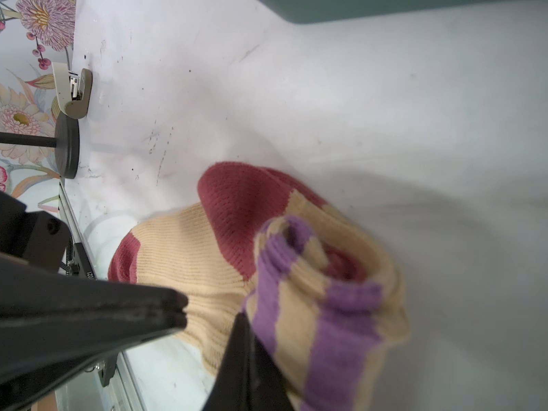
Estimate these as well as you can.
> Tell me: point (182, 15) or point (369, 19), which is nearer the camera?
point (369, 19)
> Tell me: point (243, 324) or point (150, 290), which is nearer the camera?
point (150, 290)
> Tell me: point (288, 102) or point (393, 17), which is nearer the camera?
point (393, 17)
> Does point (57, 387) fall at a range of less than 3.2 cm from the camera? Yes or no?
No.
> Find the real distance, not the image one, between point (182, 15) and point (243, 324). I need it in centimetres. Number only.
17.9
